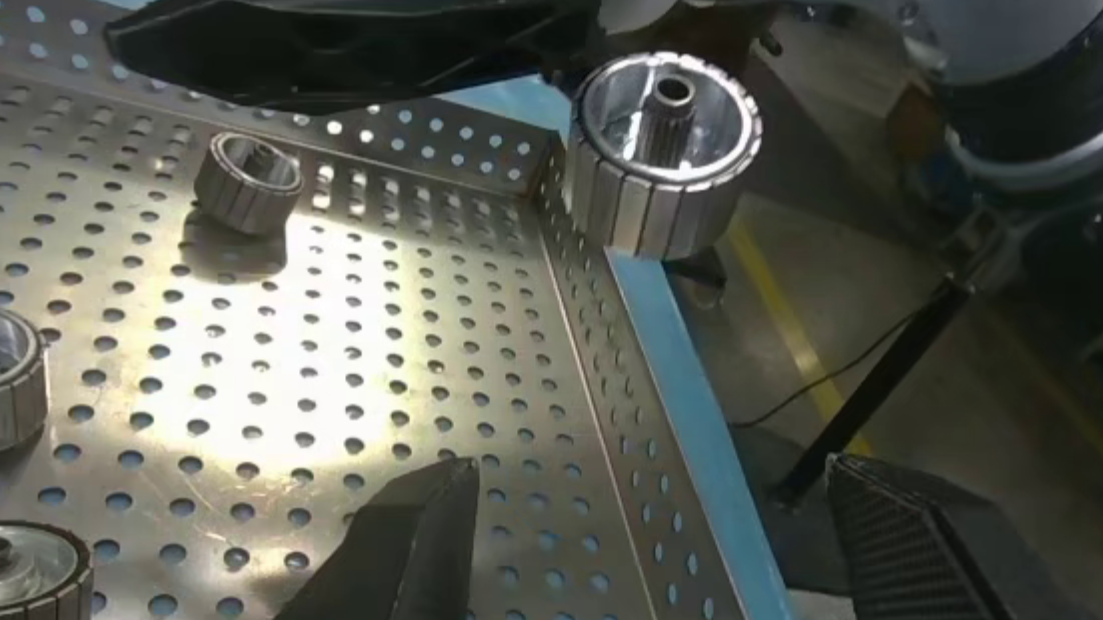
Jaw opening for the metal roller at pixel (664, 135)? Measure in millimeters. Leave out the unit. 33
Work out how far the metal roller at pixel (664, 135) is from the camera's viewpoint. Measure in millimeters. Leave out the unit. 151
